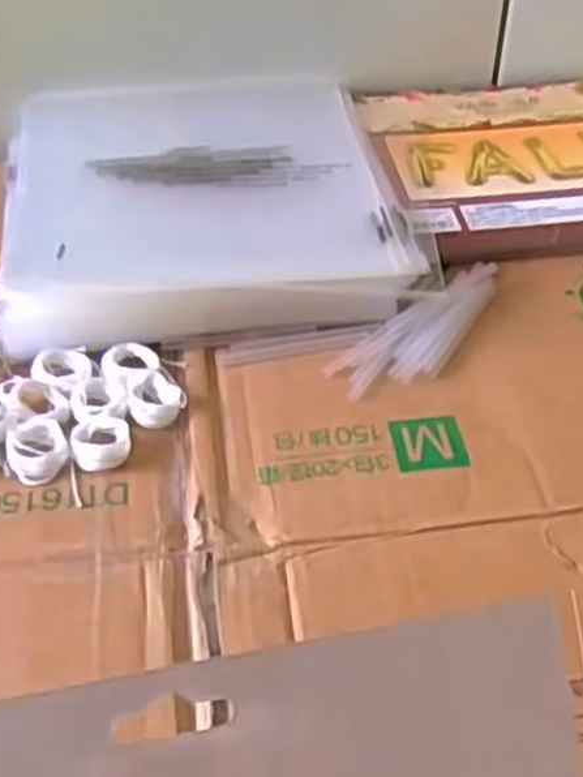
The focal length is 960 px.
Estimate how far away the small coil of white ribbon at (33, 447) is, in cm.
44.0
